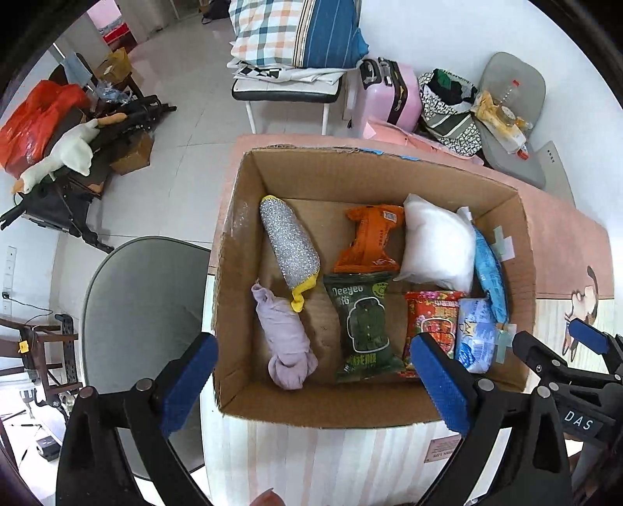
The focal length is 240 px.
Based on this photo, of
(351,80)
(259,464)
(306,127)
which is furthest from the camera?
(306,127)

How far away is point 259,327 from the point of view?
0.925ft

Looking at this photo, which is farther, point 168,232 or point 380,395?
point 168,232

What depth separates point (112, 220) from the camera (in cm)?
109.0

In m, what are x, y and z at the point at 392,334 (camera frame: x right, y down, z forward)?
(0.101, 0.088, 0.282)

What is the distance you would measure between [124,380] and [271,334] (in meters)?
0.198

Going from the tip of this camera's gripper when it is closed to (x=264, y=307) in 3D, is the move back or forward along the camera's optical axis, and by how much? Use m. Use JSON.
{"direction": "forward", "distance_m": 0.115}

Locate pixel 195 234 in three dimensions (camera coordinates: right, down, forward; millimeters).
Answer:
(-574, -149, 1066)

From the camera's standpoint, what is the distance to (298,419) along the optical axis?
0.566ft

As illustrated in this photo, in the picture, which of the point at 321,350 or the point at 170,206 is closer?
the point at 321,350

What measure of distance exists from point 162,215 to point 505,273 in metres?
1.384

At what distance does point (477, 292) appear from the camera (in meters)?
0.280

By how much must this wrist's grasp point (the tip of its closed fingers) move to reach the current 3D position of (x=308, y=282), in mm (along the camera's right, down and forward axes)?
(-4, -16, 120)

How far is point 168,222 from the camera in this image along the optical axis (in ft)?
3.540

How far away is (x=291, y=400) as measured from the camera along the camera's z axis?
213mm

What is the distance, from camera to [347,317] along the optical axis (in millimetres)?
248

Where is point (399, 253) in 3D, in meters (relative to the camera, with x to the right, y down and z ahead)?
(0.114, -0.014, 0.300)

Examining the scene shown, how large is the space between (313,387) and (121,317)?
24.2cm

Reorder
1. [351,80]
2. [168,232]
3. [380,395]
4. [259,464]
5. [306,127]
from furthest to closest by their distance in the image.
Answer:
[306,127] → [168,232] → [351,80] → [259,464] → [380,395]

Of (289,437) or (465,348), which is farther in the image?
(289,437)

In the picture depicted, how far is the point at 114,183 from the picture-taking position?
1138mm

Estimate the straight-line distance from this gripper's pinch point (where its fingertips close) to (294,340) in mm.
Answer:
120

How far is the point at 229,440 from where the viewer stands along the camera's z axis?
261 mm

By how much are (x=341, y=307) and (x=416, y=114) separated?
85.4cm

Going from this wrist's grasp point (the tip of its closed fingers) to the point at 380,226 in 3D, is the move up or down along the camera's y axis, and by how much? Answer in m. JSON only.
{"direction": "up", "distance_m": 0.078}

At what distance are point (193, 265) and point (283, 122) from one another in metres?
1.173

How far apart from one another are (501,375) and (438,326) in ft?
0.411
